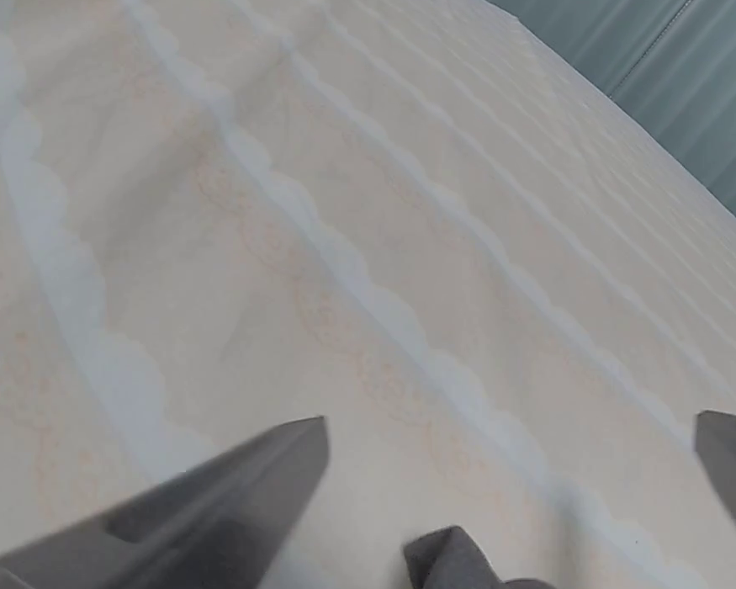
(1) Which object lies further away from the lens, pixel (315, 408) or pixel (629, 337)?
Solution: pixel (629, 337)
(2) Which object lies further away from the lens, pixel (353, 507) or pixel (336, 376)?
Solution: pixel (336, 376)
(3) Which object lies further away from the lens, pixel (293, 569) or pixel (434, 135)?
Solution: pixel (434, 135)
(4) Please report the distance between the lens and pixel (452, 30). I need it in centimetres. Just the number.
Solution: 48.0
